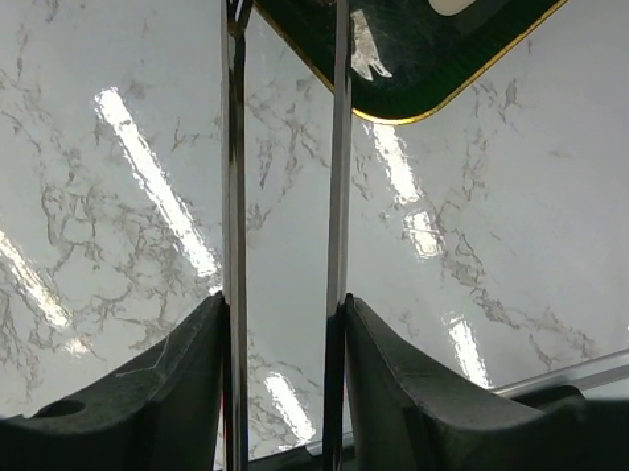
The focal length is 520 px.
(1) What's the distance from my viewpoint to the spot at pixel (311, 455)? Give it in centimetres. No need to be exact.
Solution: 34
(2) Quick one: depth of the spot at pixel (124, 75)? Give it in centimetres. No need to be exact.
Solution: 23
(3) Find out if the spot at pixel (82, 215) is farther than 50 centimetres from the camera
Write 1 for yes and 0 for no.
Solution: 0
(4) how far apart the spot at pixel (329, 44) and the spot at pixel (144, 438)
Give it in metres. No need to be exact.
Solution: 0.20
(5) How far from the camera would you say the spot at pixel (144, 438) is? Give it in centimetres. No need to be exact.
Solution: 6
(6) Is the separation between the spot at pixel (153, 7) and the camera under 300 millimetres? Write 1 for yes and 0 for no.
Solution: 1
